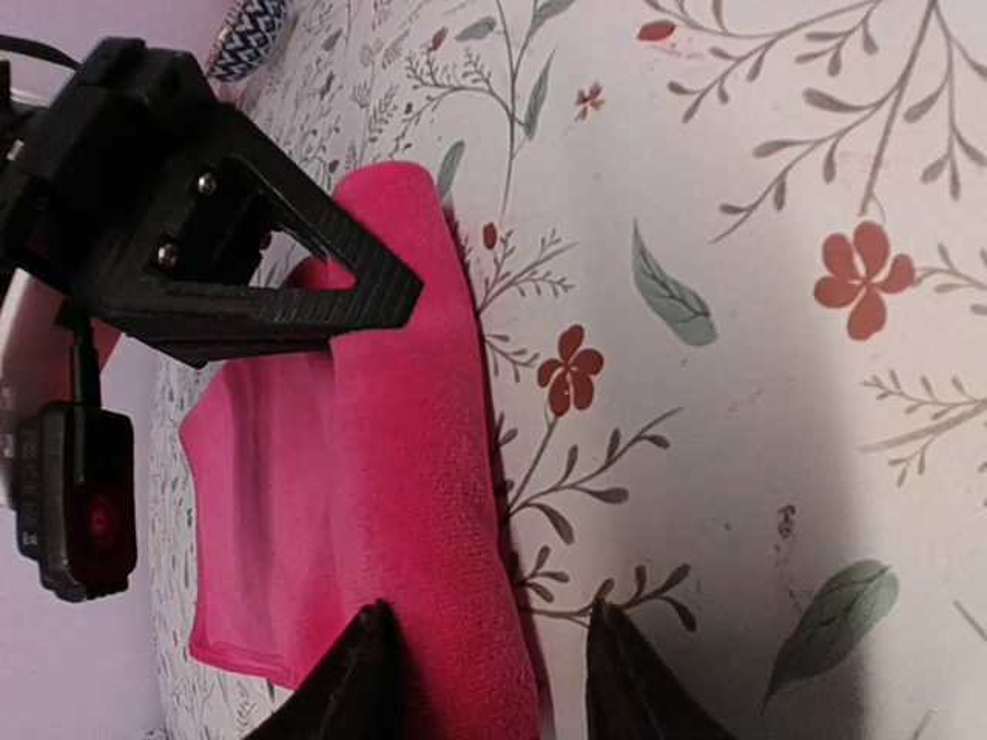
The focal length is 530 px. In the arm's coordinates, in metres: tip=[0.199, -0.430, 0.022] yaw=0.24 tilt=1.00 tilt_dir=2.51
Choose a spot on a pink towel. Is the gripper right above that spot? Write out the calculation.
Pink towel: at (341, 466)
Where the gripper would land: (499, 626)
Error right in the image ≈ -0.032 m
Error up in the image ≈ 0.033 m
Image right, in the arm's axes = (cos(yaw), sin(yaw)) = (cos(0.24), sin(0.24)) = (0.971, 0.238)
Image up, in the arm's axes = (-sin(yaw), cos(yaw)) = (-0.238, 0.971)
Move = error right · image right + error up · image up = -0.032 · (0.971, 0.238) + 0.033 · (-0.238, 0.971) = (-0.039, 0.024) m
New position = tip + move = (0.199, -0.430) + (-0.039, 0.024) = (0.160, -0.406) m
Length of the move = √((-0.039)² + 0.024²) = 0.046 m
Lined up (within 0.02 m)? 0.046 ≥ 0.02, so no
